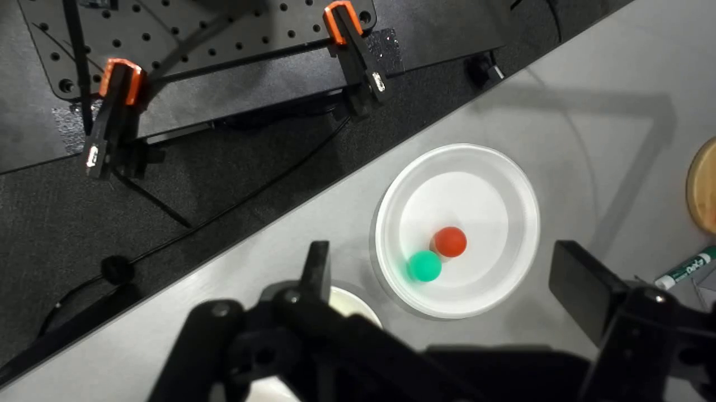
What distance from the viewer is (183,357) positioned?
3.60 inches

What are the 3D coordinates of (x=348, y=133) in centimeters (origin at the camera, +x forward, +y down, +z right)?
(131.8, -22.2, -3.5)

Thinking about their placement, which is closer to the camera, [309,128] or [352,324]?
[352,324]

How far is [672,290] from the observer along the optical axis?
625 millimetres

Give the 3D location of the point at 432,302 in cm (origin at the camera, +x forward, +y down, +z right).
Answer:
(52.4, 12.9, 9.3)

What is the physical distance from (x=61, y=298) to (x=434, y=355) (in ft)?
4.632

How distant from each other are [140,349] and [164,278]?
839 millimetres

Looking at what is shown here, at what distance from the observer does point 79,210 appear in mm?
1168

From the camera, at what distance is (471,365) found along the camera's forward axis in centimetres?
9.1

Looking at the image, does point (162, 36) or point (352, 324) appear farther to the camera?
point (162, 36)

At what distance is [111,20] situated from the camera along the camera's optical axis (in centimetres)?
41.3

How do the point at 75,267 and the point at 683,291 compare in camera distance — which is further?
the point at 75,267

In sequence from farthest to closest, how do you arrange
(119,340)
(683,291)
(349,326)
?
(683,291) → (119,340) → (349,326)

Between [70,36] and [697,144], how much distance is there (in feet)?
2.684

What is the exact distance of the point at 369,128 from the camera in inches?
52.39

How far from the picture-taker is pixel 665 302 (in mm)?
112

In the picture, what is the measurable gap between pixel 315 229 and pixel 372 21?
0.255 meters

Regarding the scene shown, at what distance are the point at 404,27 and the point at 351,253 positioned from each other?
0.932ft

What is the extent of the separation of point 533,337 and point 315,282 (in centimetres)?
55.1

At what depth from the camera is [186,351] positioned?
0.306 ft

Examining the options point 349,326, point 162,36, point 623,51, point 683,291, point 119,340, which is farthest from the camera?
point 683,291

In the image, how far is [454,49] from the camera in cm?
50.8

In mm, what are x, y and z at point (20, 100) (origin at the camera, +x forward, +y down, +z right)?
(406, -100, -335)
